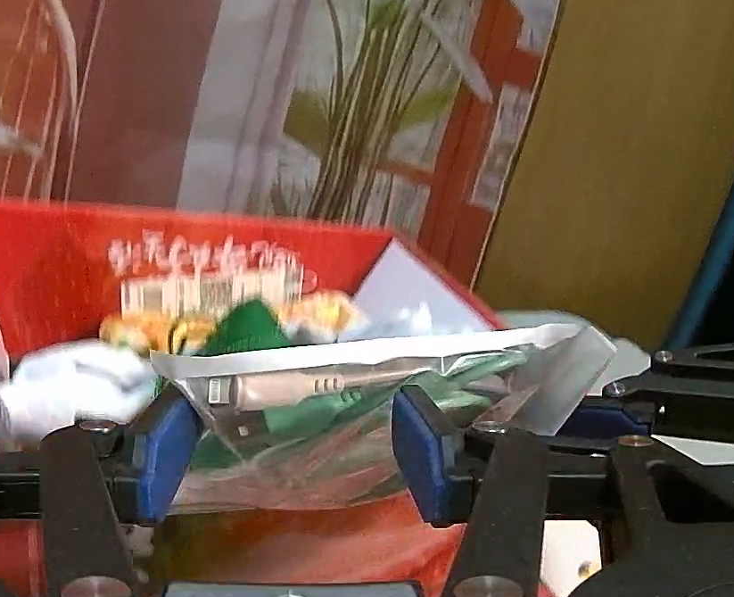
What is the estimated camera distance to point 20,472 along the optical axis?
0.087 metres

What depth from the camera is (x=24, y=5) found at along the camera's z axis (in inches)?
17.58

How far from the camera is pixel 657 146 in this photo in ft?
2.410

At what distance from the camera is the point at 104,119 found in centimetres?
52.8

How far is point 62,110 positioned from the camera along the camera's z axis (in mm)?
507

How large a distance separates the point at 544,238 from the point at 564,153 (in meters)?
0.108

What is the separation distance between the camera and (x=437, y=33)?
627mm

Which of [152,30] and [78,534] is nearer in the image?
[78,534]

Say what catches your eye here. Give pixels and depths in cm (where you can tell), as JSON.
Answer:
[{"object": "red strawberry box", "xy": [37, 288], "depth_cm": 36.8}, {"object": "clear plastic bag", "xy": [305, 413]}]

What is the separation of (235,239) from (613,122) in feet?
1.691

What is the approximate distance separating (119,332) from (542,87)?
0.556 metres

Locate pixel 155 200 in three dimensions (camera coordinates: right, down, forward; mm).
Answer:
(-193, -89, 589)

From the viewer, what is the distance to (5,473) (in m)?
0.086

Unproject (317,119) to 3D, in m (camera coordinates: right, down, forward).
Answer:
(-0.046, -0.170, 0.619)

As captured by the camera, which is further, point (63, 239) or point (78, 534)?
point (63, 239)

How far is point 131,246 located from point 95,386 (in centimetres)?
12.1

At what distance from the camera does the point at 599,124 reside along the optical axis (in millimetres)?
733

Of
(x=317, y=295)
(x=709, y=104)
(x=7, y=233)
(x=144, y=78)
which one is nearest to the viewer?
(x=7, y=233)
